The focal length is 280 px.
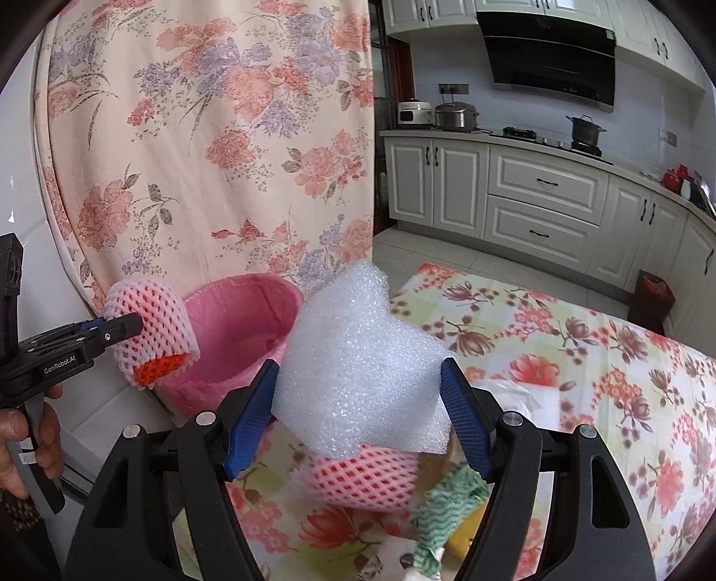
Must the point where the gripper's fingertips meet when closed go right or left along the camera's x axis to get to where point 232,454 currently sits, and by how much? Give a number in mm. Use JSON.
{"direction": "left", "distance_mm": 35}

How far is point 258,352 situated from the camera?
0.51 meters

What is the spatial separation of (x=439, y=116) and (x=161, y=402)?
2012mm

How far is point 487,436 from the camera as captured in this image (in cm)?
6.4

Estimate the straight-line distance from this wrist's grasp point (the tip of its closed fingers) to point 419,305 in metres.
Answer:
0.33

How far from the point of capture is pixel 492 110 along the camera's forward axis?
153.1cm

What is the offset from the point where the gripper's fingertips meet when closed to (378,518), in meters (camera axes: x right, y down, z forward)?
(0.017, 0.175, 0.070)

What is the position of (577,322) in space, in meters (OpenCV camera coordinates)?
(0.364, 0.044, 0.354)

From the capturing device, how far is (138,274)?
1.019ft

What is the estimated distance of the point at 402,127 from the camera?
175.9 centimetres

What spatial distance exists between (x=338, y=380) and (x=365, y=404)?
0.046 feet

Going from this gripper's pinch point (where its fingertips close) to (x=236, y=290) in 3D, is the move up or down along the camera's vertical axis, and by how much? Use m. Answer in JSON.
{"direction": "up", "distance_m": 0.045}

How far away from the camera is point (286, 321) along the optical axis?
1.500 feet

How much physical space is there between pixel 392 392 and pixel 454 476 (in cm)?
13.7

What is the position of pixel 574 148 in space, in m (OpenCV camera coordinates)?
(1.310, -0.900, 1.116)

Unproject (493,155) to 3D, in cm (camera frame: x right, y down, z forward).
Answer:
(78.3, -81.9, 133.1)

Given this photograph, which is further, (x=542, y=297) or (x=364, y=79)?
(x=364, y=79)

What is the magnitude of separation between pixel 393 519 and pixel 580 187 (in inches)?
65.74

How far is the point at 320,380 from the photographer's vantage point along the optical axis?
0.320 feet

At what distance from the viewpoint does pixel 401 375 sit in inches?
4.08

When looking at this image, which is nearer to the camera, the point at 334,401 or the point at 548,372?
the point at 334,401

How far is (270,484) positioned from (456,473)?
0.627 ft

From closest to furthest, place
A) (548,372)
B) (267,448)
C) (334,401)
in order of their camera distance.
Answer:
(334,401) → (267,448) → (548,372)

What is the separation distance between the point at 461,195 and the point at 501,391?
1702 mm

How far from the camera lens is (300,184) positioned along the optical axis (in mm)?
526

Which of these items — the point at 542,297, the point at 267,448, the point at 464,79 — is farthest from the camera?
the point at 464,79
